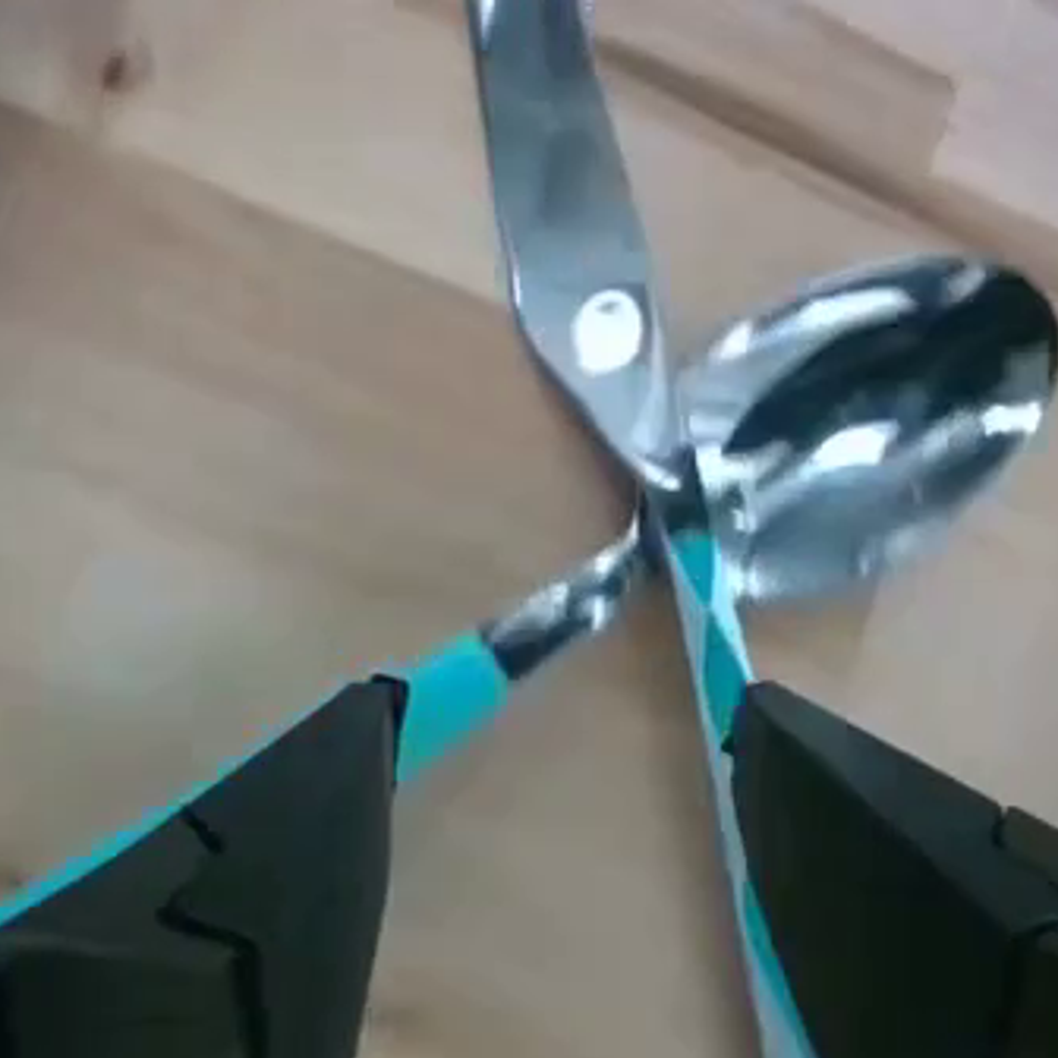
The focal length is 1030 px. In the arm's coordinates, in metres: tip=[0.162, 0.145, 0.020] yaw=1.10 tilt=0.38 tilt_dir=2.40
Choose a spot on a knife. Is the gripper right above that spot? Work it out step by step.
Knife: at (558, 190)
Where the gripper would land: (546, 706)
Offset right in the picture ≈ 0.001 m
Offset up in the picture ≈ 0.071 m
Picture right, in the arm's axes = (cos(yaw), sin(yaw)) = (cos(1.10), sin(1.10)) = (0.454, 0.891)
Picture up, in the arm's axes = (-sin(yaw), cos(yaw)) = (-0.891, 0.454)
Move = offset right · picture right + offset up · picture up = 0.001 · (0.454, 0.891) + 0.071 · (-0.891, 0.454) = (-0.063, 0.033) m
Goal = tip + move = (0.162, 0.145) + (-0.063, 0.033) = (0.099, 0.178) m
Distance to move = √((-0.063)² + 0.033²) = 0.071 m
Lined up (within 0.02 m)? 0.071 ≥ 0.02, so no
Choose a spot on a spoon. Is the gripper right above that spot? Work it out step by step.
Spoon: at (873, 379)
Where the gripper would land: (546, 706)
Offset right in the picture ≈ 0.044 m
Offset up in the picture ≈ 0.045 m
Picture right, in the arm's axes = (cos(yaw), sin(yaw)) = (cos(1.10), sin(1.10)) = (0.454, 0.891)
Picture up, in the arm's axes = (-sin(yaw), cos(yaw)) = (-0.891, 0.454)
Move = offset right · picture right + offset up · picture up = 0.044 · (0.454, 0.891) + 0.045 · (-0.891, 0.454) = (-0.020, 0.060) m
Goal = tip + move = (0.162, 0.145) + (-0.020, 0.060) = (0.142, 0.205) m
Distance to move = √((-0.020)² + 0.060²) = 0.063 m
Lined up (within 0.02 m)? 0.063 ≥ 0.02, so no
